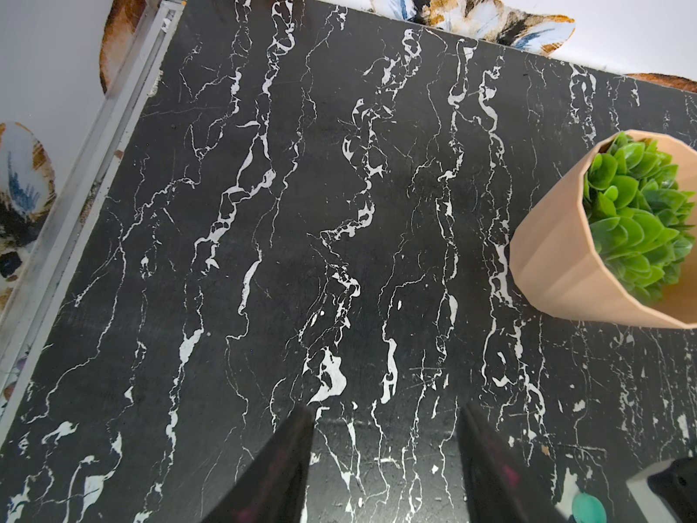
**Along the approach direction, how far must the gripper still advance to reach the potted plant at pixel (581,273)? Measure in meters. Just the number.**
0.109

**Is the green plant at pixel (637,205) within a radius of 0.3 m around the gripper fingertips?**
yes

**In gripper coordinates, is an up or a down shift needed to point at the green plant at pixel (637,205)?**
up

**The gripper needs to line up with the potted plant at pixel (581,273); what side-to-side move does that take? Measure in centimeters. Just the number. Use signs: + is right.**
+13.1

